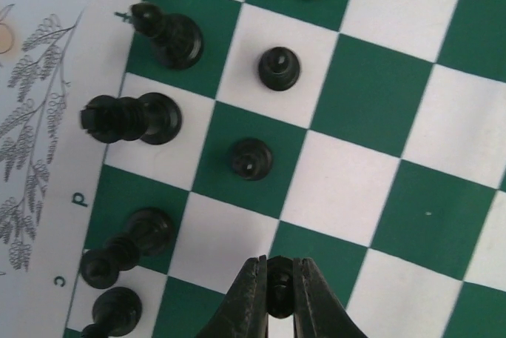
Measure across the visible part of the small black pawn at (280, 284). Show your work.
Physical size ≈ 1.8 cm
Endpoints: (280, 256), (280, 319)
Size in pixels = 319 - 256 = 63 px
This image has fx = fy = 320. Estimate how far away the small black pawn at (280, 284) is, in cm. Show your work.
Depth = focal length · physical size / size in pixels = 320 · 1.8 / 63 = 9.1 cm
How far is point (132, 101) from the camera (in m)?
0.094
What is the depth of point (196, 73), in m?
0.121
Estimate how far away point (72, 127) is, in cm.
12.7
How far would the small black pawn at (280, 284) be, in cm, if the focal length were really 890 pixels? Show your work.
Depth = focal length · physical size / size in pixels = 890 · 1.8 / 63 = 25.4 cm
